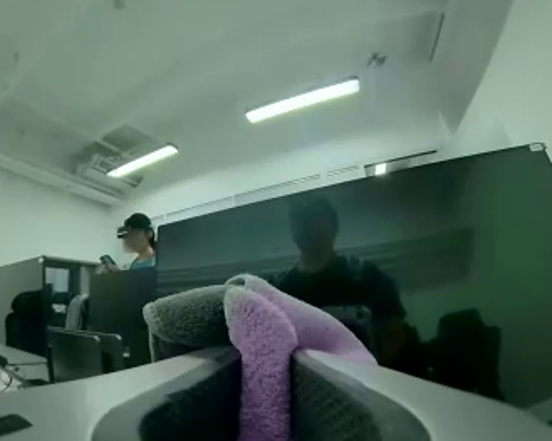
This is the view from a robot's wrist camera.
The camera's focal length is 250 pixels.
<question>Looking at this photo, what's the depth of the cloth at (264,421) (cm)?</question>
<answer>about 9cm</answer>
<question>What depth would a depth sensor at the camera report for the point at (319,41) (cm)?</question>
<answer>about 266cm</answer>
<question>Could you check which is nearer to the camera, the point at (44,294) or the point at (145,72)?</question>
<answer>the point at (44,294)</answer>
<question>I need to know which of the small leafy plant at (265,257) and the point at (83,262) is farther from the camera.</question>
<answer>no small leafy plant in this image</answer>
